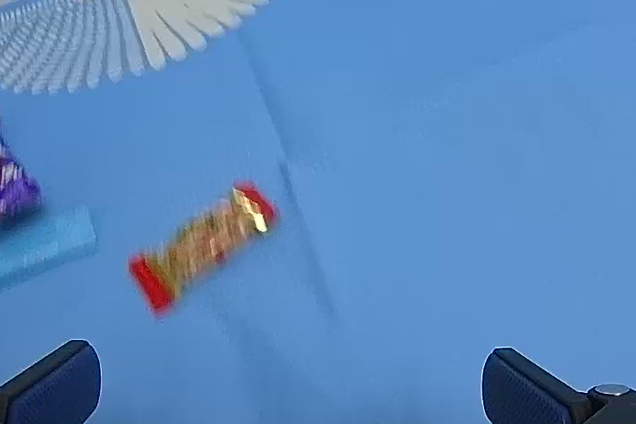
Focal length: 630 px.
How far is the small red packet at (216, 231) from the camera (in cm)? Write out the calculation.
Real span ≈ 7.1 cm
Opposite edges: (141, 289), (263, 196)
Apparent span = √((263 − 141)² + (289 − 196)²) = 153 px
Depth = focal length × real span ÷ apparent span = 630 × 7.1 ÷ 153 = 29.2 cm
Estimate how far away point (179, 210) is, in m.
0.301
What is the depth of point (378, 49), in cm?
35.4
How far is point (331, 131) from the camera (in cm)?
31.8
